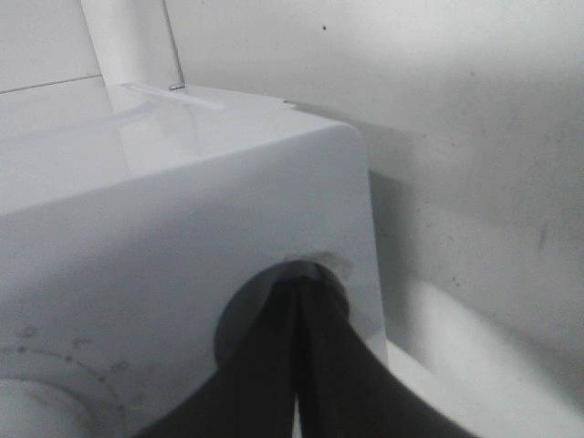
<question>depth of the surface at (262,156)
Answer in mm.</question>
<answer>Approx. 92 mm.</answer>
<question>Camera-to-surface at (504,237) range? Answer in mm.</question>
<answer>Approx. 97 mm.</answer>
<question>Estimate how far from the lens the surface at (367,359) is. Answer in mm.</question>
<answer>Approx. 82 mm.</answer>
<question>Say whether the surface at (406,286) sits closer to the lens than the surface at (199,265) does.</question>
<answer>No.</answer>
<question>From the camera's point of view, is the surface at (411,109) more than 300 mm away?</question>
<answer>No.</answer>
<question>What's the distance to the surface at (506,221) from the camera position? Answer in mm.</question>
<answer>Approx. 95 mm.</answer>
